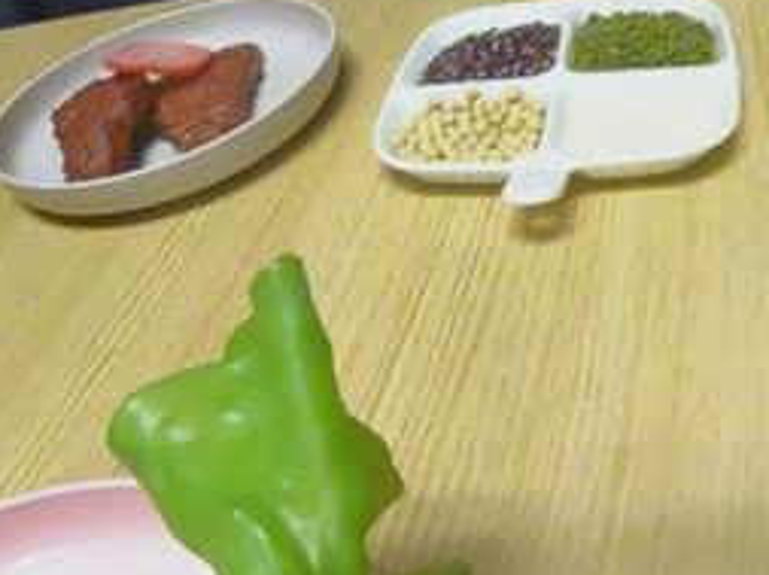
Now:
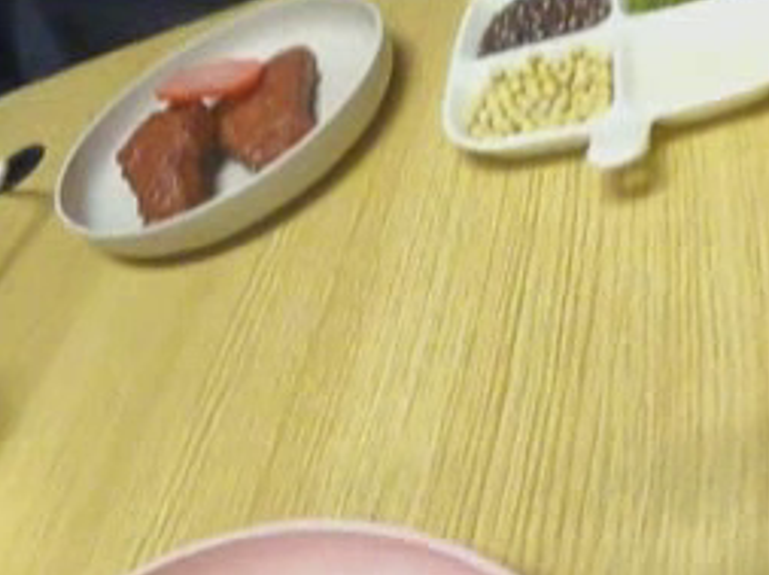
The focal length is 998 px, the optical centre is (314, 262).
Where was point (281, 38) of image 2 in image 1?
[234, 31]
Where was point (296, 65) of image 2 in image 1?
[243, 59]
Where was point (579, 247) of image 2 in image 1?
[477, 276]
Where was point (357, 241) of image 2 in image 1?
[267, 234]
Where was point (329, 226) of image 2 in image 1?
[243, 215]
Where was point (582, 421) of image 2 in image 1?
[445, 433]
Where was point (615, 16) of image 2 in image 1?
[557, 70]
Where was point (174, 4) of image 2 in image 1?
out of view
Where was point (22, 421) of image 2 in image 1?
out of view
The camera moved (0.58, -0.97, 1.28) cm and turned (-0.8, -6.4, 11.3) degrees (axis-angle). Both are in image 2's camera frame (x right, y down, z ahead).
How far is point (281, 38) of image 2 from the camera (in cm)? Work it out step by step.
Same point in image 1: (234, 31)
Lens distortion: too large to triangulate
Estimated depth ≈ 58.1 cm
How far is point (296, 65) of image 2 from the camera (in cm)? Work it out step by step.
Same point in image 1: (243, 59)
Lens distortion: too large to triangulate
Estimated depth ≈ 53.4 cm
